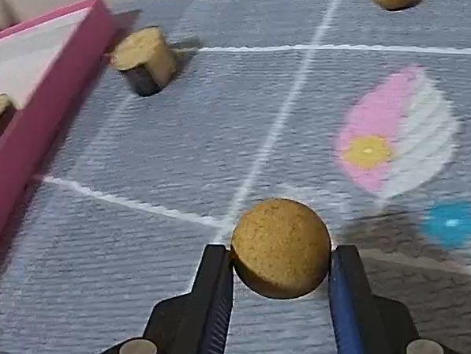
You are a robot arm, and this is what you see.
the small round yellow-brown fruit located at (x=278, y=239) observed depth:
0.116 meters.
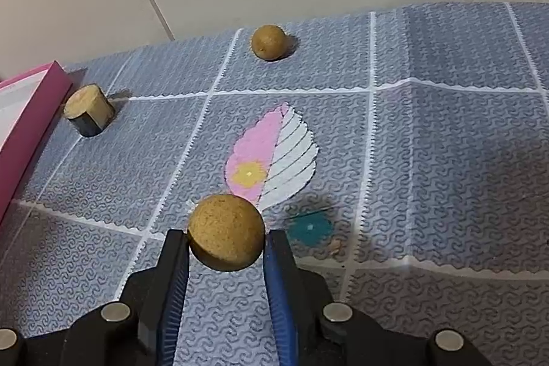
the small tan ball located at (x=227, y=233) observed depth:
0.114 meters.
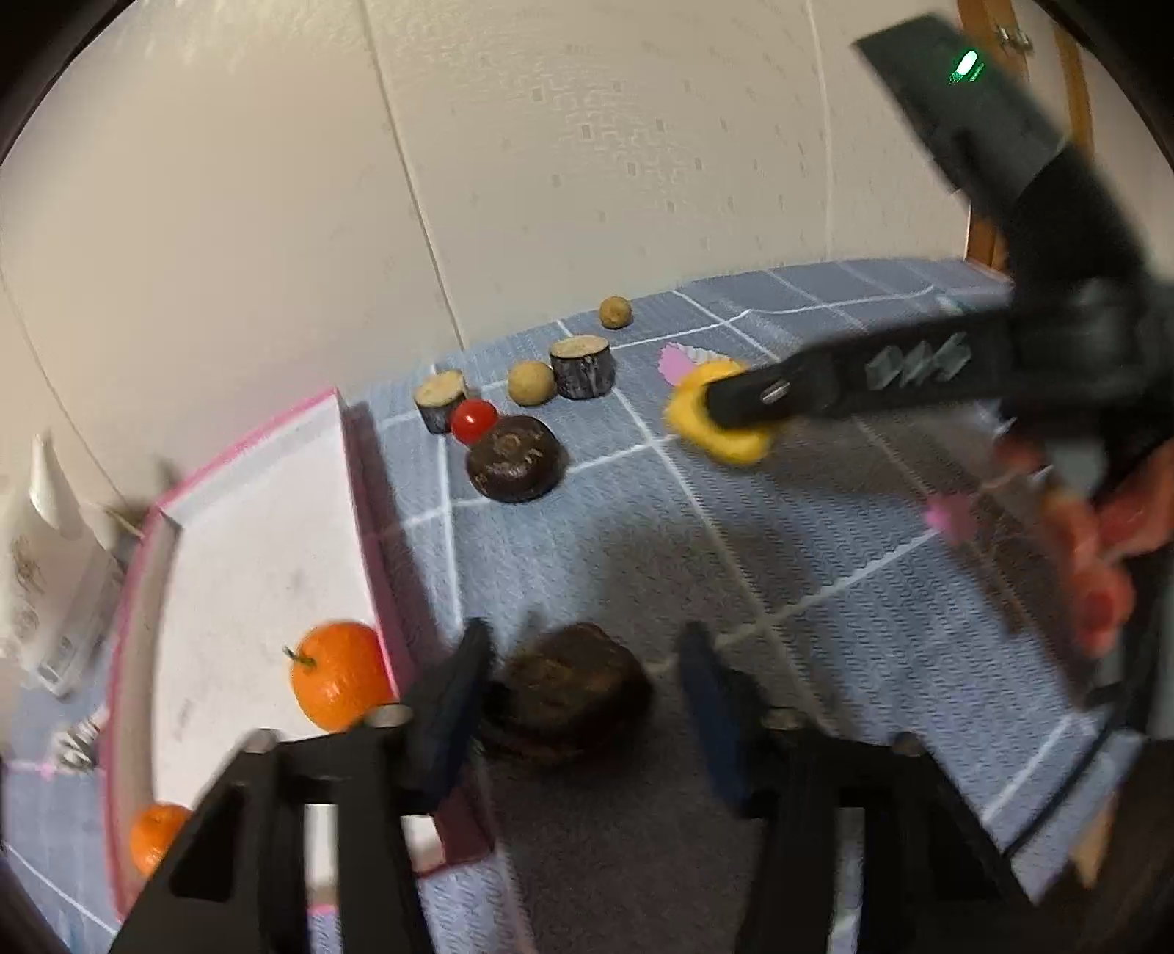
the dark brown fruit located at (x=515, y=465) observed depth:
0.190 meters.
